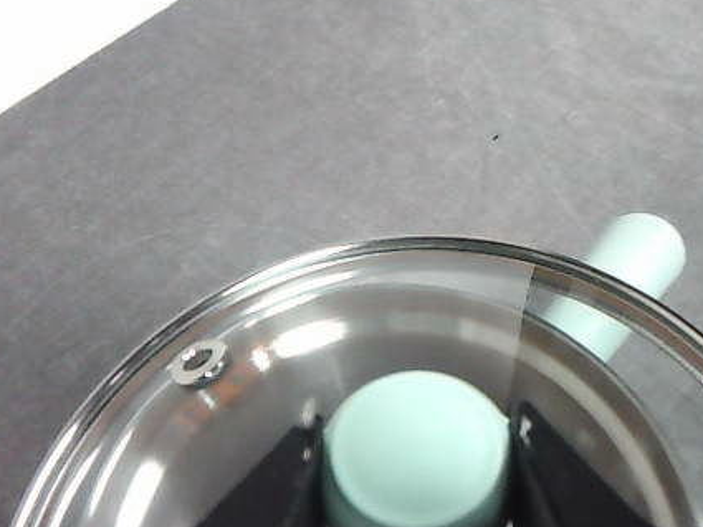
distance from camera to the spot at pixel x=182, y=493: 6.5 in
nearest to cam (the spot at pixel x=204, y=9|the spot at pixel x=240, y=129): the spot at pixel x=240, y=129
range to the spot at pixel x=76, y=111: 20.4 in
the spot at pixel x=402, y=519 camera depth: 3.8 in
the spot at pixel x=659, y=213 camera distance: 17.1 in
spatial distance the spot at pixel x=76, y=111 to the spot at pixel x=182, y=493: 16.2 in
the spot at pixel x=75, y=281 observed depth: 16.9 in
